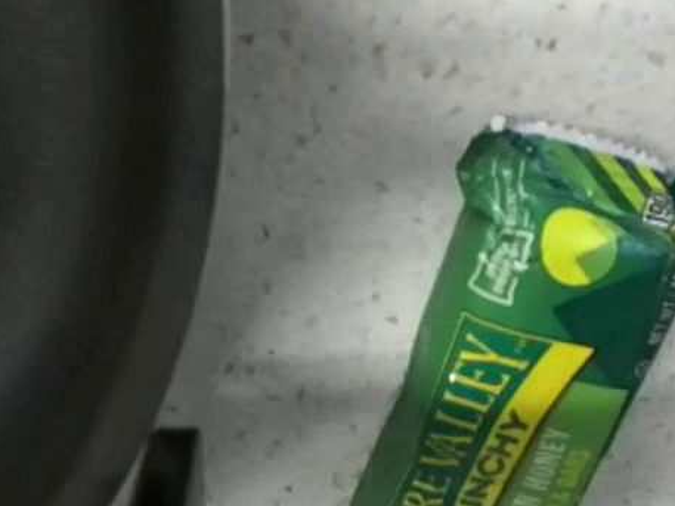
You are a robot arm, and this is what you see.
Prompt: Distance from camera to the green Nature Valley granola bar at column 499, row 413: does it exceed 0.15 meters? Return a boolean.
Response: true

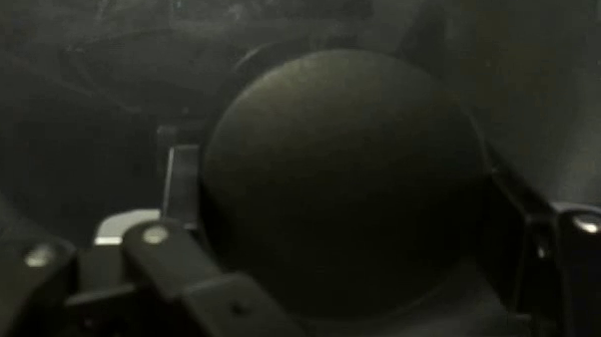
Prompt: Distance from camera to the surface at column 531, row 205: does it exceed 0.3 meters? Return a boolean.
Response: false

